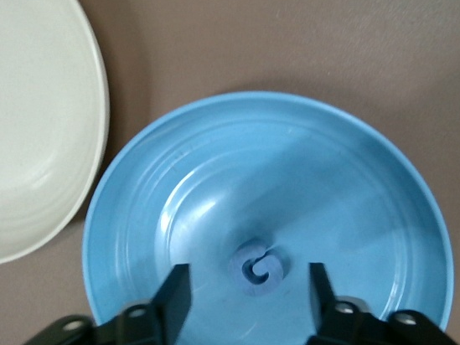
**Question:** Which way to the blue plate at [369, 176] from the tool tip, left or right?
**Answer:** Looks like right.

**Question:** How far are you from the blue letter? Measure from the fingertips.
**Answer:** About 2.0 centimetres from the blue letter.

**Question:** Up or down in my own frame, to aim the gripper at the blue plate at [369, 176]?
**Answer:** It's up in the gripper's frame.

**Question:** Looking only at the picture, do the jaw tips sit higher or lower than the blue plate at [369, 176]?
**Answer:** In the picture, the jaw tips appear lower than the blue plate at [369, 176].

